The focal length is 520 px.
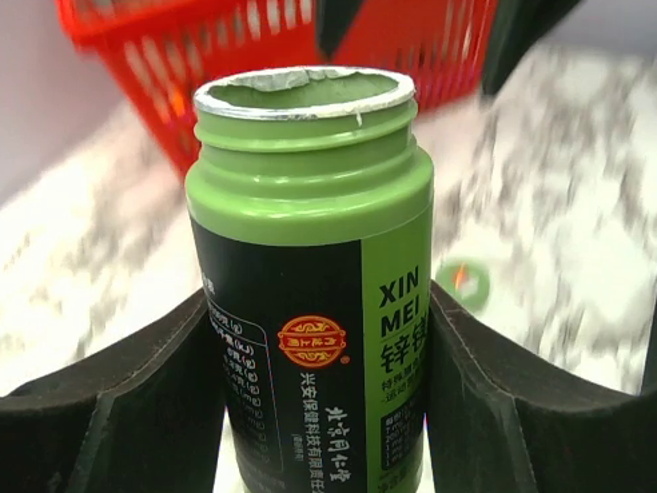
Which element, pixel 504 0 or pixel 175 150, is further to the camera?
pixel 175 150

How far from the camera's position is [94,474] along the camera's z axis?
68mm

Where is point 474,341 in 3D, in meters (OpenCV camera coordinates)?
(0.027, 0.017, 0.095)

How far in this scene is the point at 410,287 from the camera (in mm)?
100

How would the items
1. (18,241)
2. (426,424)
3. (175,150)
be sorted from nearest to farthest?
(426,424) < (175,150) < (18,241)

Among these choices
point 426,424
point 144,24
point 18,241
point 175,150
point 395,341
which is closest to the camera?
point 395,341

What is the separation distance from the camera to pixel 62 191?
64.8cm

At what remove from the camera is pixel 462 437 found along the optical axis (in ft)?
0.28

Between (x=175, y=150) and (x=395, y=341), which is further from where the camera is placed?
(x=175, y=150)

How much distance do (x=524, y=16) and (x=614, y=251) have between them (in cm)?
35.4

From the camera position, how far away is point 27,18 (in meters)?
0.61

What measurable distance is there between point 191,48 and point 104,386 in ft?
1.41

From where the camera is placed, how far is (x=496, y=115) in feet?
2.07

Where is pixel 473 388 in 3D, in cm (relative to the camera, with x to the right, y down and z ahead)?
(2.1, 2.1, 7.7)

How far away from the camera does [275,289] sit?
91mm

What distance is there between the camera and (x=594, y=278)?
1.550ft

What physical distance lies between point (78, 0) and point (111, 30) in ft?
0.30

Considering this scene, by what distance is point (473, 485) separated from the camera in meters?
0.08

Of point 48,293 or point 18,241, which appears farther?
point 18,241

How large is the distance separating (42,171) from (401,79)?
69.6cm

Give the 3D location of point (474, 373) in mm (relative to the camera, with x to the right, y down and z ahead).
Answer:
(23, 20, 81)

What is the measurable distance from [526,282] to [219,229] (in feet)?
1.45

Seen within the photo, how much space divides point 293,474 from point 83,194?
24.10 inches
